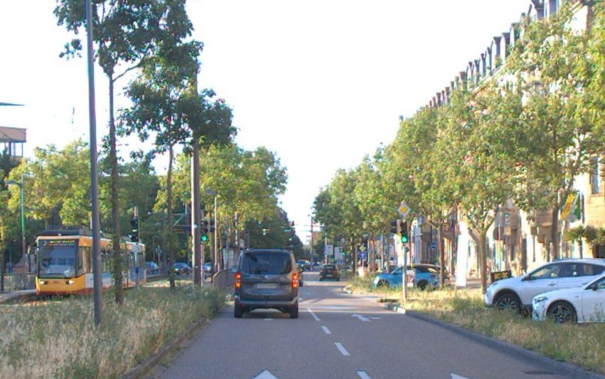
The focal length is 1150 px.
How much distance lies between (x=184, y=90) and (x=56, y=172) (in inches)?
1400

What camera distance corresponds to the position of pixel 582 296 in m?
27.0

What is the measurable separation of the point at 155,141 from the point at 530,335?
1947 centimetres

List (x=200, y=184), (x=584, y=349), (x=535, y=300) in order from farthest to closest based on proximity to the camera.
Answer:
(x=200, y=184) > (x=535, y=300) > (x=584, y=349)

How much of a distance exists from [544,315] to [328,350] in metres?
5.88

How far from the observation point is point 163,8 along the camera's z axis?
75.5 ft

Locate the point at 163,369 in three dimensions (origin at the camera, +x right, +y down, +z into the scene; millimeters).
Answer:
(-2025, 2484, 16559)

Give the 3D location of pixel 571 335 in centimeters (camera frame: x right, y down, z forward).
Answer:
(444, 228, 1885)

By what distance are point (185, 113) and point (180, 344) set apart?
54.0 feet

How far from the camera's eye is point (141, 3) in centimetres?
2223

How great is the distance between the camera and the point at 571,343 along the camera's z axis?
18.3 metres

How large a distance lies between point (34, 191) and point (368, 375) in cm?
6209

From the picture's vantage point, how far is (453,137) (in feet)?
160

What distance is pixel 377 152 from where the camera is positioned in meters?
74.9

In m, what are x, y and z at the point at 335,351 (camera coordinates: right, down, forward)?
(0.59, 2.74, 20.32)

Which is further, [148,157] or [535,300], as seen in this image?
[148,157]

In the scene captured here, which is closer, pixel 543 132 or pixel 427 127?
pixel 543 132

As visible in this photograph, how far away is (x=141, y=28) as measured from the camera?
22804 mm

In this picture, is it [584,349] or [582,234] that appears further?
[582,234]

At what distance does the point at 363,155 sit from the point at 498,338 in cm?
5223

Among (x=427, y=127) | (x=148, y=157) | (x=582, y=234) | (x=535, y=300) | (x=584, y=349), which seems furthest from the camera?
(x=582, y=234)

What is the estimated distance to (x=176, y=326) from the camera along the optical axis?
2187 centimetres

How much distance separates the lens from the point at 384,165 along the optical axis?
62.1 metres
